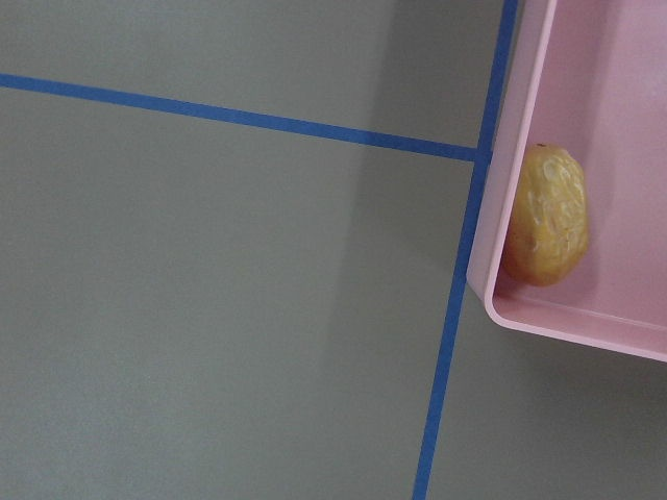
How far is the spot at pixel <513, 322> from the spot at pixel <186, 222> in centimeters? Digits only.
Answer:
24.7
Measure the spot at pixel <279, 371> to the spot at pixel <143, 109>, straight line. I need it in centimeters. Digits only.
Answer:
22.8
Would you say the spot at pixel <274, 306> lies more than 20 centimetres from where the camera is?
Answer:
Yes.
Estimate how far from the lens the spot at pixel <44, 31> is. I need it in centimeters. Digits only.
Answer:
37.8
Where along the depth axis is the spot at pixel <477, 111>, counting from the camera in centimeters? Digits only.
Answer:
35.5
